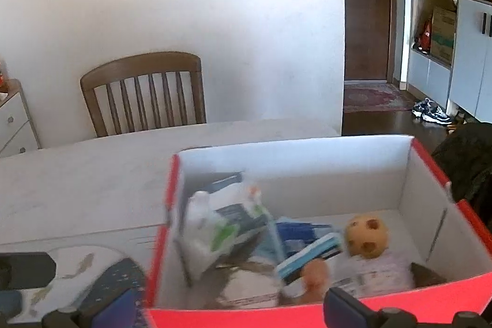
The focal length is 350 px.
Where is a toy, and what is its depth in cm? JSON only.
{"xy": [365, 230], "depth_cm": 31.4}
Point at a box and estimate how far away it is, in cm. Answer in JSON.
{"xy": [443, 19], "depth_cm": 191.2}
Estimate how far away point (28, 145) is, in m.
1.225
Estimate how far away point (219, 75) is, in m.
1.238
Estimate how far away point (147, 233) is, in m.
0.446
